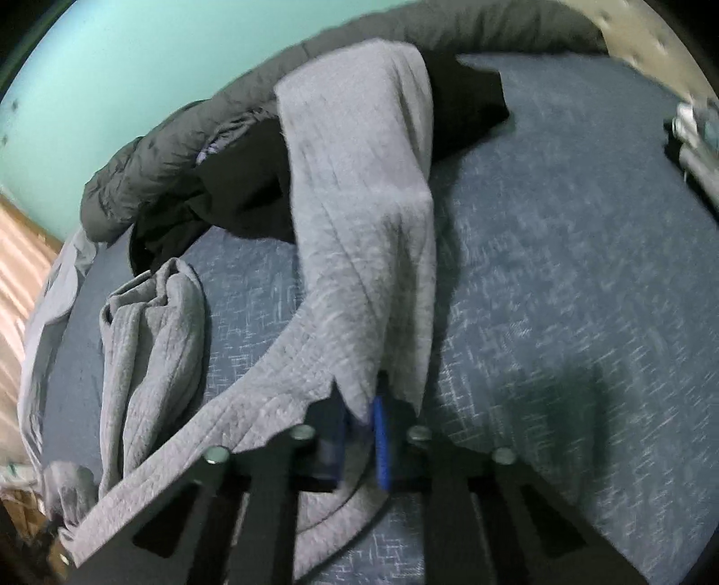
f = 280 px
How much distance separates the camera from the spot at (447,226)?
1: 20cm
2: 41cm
1
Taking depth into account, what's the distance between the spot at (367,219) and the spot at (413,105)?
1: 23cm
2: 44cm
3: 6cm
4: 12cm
4
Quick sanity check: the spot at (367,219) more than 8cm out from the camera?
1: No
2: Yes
2
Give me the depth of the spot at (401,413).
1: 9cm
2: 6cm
1
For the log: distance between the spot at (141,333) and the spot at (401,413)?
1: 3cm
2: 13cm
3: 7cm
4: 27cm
4
